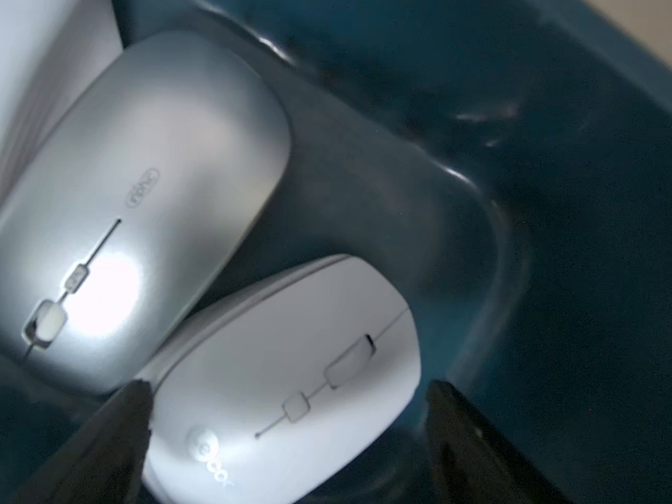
the 3d offset from hand to the white mouse located at column 284, row 377 in hand frame
Use a full sentence. Reaching the white mouse located at column 284, row 377 means the fingers travel 0.3 cm left, 0.4 cm up and 0.5 cm forward.
the 3d offset from hand to the silver mouse located at column 131, row 210 in hand frame
Use a full sentence. Reaching the silver mouse located at column 131, row 210 means the fingers travel 4.2 cm left, 4.6 cm up and 1.8 cm forward.
